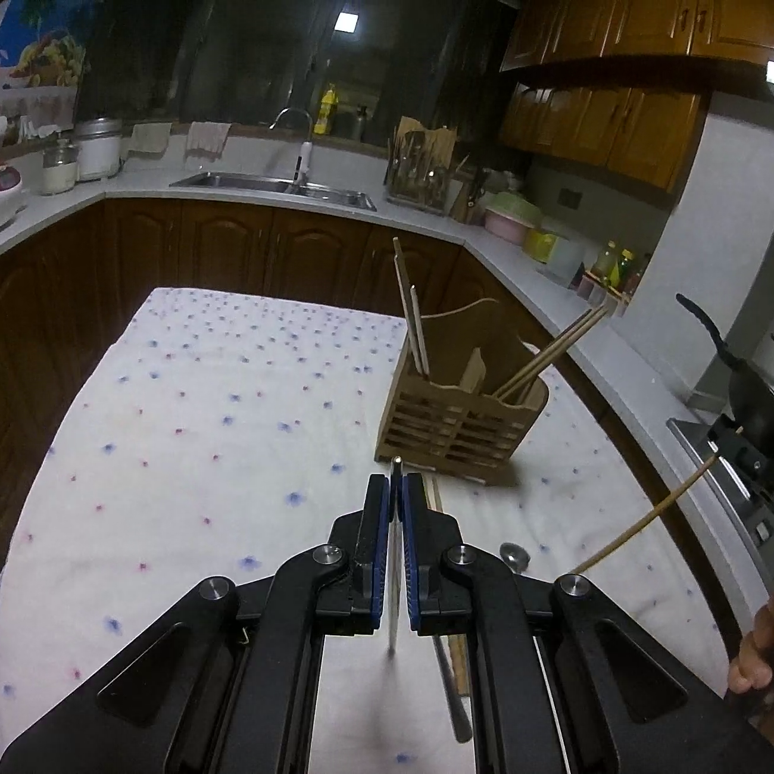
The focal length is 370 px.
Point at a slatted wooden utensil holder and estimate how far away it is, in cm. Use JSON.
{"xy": [461, 423], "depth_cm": 35.1}
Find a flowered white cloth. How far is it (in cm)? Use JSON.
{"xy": [200, 417], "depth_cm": 35.9}
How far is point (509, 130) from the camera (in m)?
1.426
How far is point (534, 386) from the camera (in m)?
0.352
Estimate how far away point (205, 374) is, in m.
0.413
